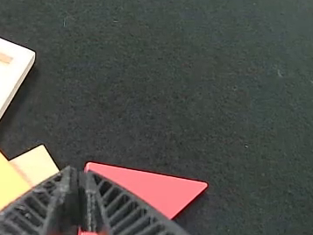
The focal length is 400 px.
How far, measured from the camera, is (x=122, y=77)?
0.242 m

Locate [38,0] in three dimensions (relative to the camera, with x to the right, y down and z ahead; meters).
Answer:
(-0.077, -0.077, 0.255)

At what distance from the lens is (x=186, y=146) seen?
0.759 feet

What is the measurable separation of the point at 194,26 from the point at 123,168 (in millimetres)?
132

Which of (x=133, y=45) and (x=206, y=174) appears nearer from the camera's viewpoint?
(x=206, y=174)

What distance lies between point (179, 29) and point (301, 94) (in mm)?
93

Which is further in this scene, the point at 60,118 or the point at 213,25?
the point at 213,25

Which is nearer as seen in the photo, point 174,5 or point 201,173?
point 201,173

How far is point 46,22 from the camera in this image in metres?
0.247

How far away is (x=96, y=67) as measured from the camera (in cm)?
24.0

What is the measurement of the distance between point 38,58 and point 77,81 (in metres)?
0.027

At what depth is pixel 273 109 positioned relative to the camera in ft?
0.888

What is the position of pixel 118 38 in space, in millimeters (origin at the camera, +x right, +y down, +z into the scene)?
(-25, -51, 259)

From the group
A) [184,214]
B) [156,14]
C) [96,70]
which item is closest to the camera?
[184,214]

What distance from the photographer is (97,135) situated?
0.215 m

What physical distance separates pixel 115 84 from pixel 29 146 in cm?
6.6

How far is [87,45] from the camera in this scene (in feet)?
0.812

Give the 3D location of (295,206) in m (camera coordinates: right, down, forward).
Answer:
(0.077, 0.049, 0.234)

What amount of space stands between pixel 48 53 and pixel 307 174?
17.0 centimetres

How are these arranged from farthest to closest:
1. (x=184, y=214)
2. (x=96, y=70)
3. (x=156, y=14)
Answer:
(x=156, y=14) > (x=96, y=70) > (x=184, y=214)

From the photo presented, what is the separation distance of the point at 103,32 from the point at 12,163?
0.113 meters

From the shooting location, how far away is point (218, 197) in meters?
0.220

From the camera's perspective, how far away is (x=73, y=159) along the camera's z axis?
0.203 m
